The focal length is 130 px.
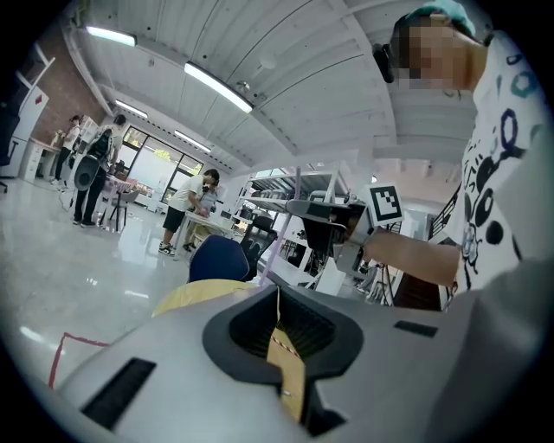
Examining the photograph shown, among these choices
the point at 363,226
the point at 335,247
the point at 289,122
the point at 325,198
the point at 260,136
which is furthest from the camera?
the point at 260,136

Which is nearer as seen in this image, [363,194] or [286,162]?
[363,194]

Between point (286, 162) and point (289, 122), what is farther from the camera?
point (286, 162)

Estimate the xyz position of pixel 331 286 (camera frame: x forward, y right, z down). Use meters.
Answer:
(1.434, 0.668, 0.813)

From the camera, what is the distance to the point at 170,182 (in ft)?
13.556

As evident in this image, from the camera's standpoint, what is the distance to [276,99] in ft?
5.546

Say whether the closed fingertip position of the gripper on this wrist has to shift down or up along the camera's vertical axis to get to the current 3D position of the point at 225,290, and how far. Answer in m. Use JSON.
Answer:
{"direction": "down", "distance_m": 0.232}

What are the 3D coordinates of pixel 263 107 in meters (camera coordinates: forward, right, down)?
(1.928, -0.251, -2.056)

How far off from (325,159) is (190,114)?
11.722 feet

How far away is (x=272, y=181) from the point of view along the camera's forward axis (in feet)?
7.743

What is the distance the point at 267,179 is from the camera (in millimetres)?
2352

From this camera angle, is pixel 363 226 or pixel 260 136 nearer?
pixel 363 226

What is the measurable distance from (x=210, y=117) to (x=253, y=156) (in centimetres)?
174.6

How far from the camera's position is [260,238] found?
164.9cm

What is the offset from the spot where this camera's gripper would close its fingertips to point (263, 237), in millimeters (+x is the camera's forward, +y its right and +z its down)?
(1522, -183, 159)

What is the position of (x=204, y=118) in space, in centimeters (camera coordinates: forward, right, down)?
(259.3, -186.6, -262.0)

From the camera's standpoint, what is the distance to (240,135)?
3.017 m

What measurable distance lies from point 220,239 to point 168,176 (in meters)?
5.254

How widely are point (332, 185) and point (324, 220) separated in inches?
52.82

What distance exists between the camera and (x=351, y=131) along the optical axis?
176.9 centimetres

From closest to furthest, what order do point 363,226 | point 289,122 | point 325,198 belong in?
point 363,226 → point 325,198 → point 289,122

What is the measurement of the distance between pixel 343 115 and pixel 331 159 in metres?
0.886

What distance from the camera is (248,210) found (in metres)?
2.628

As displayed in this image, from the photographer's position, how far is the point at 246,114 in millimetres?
2210

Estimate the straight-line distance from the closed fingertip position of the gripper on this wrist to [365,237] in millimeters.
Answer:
139

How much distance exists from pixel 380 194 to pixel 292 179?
1.942 metres

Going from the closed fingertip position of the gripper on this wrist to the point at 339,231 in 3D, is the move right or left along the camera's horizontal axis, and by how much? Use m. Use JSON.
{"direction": "right", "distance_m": 0.097}
